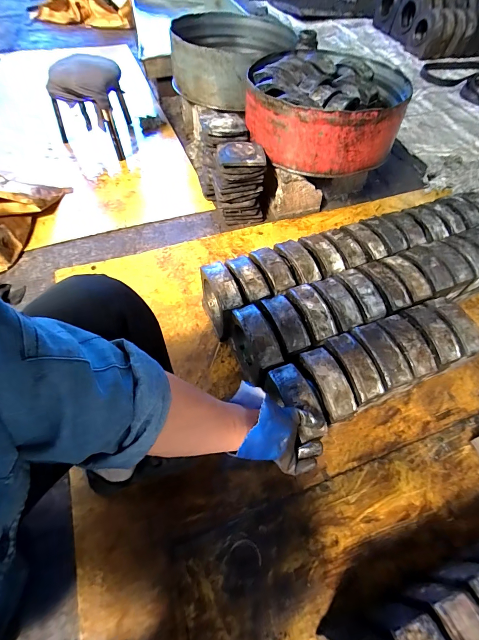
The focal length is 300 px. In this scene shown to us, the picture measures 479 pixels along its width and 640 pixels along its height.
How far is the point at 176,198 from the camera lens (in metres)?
1.251

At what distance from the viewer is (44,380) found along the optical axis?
0.735 feet

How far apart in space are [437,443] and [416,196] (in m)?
1.062

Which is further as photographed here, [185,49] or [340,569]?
[185,49]

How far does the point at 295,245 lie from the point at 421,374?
461 mm

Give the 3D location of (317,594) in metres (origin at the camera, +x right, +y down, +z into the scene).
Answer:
(0.153, 0.538, 0.593)

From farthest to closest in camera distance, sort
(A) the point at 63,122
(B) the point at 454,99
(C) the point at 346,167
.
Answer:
(B) the point at 454,99
(A) the point at 63,122
(C) the point at 346,167

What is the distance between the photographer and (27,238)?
3.598 feet

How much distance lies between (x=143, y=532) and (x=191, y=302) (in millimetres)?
612

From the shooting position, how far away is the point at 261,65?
103.9cm

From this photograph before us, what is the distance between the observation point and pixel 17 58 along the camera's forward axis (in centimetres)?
158.9

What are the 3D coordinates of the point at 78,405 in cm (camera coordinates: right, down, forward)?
(-13.5, 7.1, 25.3)

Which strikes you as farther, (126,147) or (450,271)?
(126,147)

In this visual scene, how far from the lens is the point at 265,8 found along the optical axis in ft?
6.820

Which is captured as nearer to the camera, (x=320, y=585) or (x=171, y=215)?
(x=320, y=585)

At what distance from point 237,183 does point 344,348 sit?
2.227 ft

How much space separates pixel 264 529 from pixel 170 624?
0.759ft

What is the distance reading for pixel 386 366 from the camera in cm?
68.1

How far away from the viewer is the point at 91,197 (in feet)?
4.090

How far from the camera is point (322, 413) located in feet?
2.023

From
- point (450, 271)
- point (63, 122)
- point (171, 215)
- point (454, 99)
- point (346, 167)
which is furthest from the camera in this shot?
point (454, 99)

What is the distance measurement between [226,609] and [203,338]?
603 millimetres

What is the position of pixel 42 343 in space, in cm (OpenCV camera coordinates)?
(-14.8, 1.8, 22.7)
